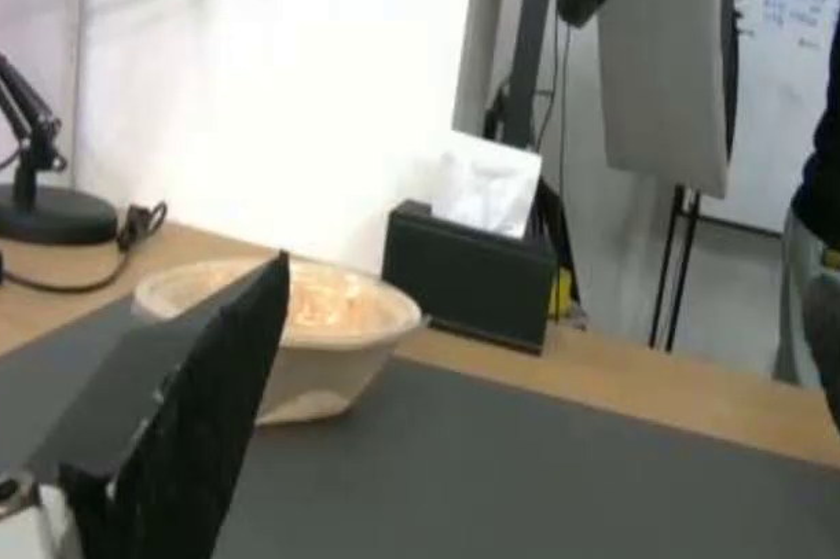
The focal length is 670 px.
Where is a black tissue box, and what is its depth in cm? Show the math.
Position in the image: (481, 286)
Endpoints: (386, 253), (549, 300)
Size in pixels = sqrt((549 - 386)**2 + (300 - 253)**2) = 170 px
Physical size ~ 19.2 cm
Distance = focal length * physical size / size in pixels = 670 * 19.2 / 170 = 75.7 cm
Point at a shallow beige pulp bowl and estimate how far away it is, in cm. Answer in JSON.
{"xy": [330, 372], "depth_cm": 47.4}
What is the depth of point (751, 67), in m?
2.743
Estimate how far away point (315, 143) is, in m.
0.908
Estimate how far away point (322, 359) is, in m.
0.461
